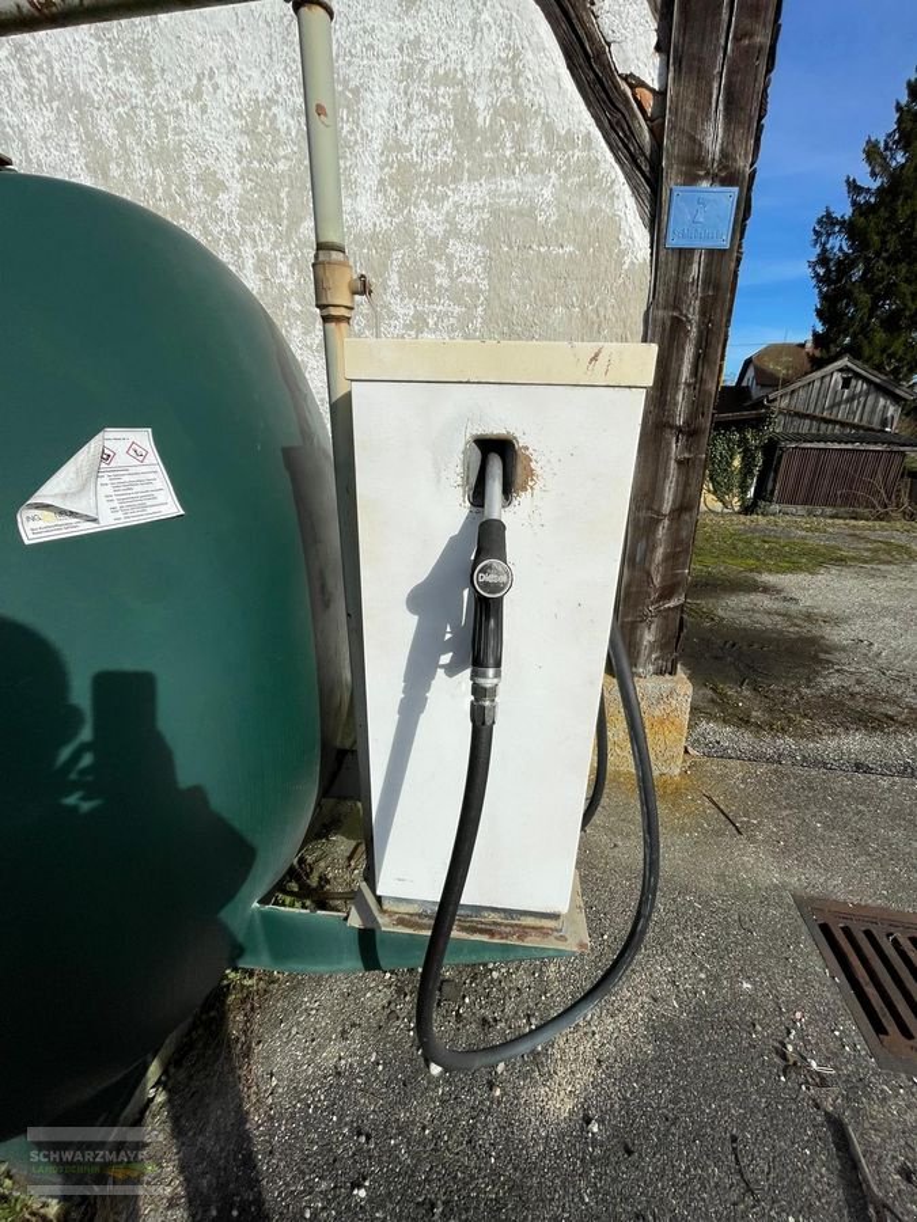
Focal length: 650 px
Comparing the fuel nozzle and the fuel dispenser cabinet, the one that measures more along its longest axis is the fuel dispenser cabinet.
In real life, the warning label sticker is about 20.5 centimeters long.
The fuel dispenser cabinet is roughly 39.6 centimeters across.
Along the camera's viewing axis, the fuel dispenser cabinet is 104.8 centimeters out.
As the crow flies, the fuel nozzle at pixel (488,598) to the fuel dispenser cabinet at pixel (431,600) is 16.3 centimeters.
